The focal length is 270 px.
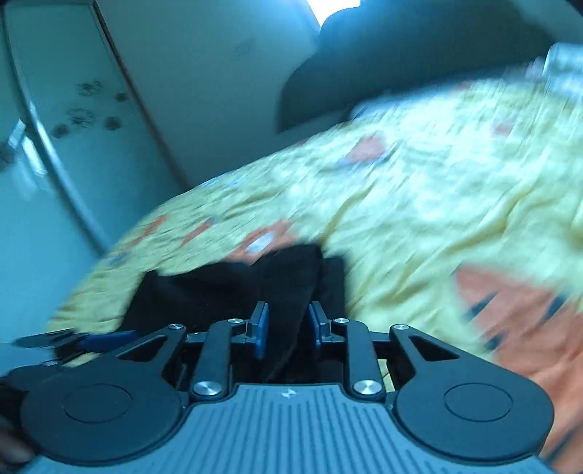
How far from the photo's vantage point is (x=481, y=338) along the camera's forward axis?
120 millimetres

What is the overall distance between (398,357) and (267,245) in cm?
26.1

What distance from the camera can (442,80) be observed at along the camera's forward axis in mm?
1092

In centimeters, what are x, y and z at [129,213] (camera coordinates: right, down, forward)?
(-82.2, -16.0, 122.2)

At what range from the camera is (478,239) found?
0.18m

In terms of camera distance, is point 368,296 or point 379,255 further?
point 379,255

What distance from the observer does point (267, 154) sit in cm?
154.4

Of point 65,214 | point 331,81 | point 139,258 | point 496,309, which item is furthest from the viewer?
point 331,81

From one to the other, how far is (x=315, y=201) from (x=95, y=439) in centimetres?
36.4

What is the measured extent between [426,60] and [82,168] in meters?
1.80

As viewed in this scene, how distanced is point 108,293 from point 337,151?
54.6 cm

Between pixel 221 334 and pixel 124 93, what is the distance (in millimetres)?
1860

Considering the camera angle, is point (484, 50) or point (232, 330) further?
point (484, 50)

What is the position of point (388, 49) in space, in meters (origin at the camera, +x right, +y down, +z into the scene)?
(0.514, -1.005, 1.073)

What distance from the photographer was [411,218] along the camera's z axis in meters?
0.25

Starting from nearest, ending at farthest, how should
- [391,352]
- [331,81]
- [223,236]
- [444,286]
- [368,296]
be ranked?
1. [391,352]
2. [444,286]
3. [368,296]
4. [223,236]
5. [331,81]

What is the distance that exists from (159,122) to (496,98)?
1767 millimetres

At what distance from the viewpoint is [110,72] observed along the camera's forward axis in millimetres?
1169

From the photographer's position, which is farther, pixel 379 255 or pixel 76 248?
pixel 76 248

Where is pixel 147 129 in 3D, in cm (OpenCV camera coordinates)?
(-90.7, -73.0, 145.7)

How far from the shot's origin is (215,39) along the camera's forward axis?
118.9 cm

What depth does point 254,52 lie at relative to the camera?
121.6 cm

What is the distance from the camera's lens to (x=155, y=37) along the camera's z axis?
1.17 m
